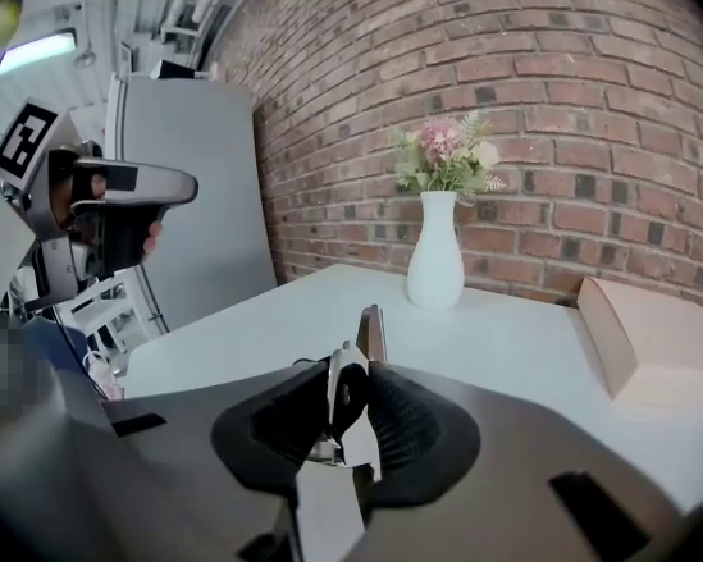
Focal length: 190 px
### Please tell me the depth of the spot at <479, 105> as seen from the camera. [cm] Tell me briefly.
Along the camera's viewing axis, the spot at <479, 105> is 25.5cm out.

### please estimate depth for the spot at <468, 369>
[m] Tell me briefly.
Relative to the camera, the spot at <468, 369> sits at a depth of 0.220m.

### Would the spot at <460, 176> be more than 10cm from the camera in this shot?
yes

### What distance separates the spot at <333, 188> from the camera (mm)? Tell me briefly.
In this image, the depth of the spot at <333, 188> is roughly 572mm.

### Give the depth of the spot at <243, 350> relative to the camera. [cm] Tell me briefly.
The estimated depth of the spot at <243, 350> from the camera is 28.9cm.

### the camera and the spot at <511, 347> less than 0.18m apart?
no

